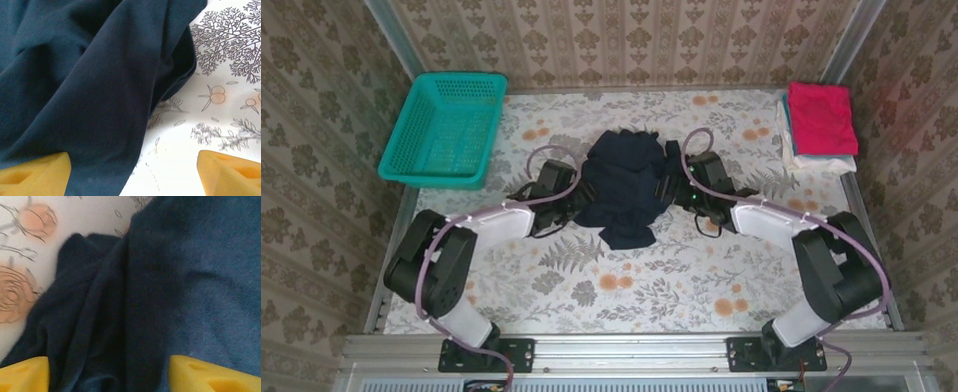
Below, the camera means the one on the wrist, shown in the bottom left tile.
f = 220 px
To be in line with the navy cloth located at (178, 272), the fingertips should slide 0.030 metres to the right.
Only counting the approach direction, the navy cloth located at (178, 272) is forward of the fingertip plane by 0.021 metres.
